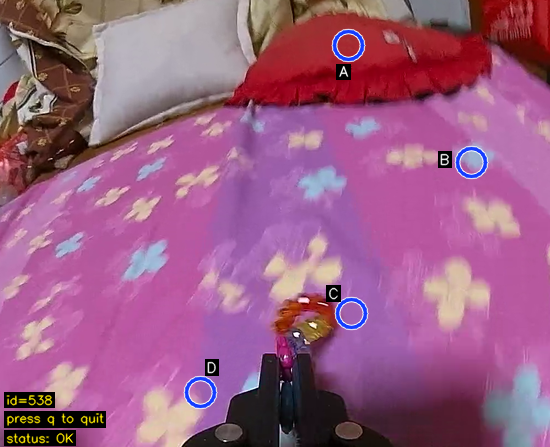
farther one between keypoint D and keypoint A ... keypoint A
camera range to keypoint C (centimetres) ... 17
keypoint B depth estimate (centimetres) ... 25
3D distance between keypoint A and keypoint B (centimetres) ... 26
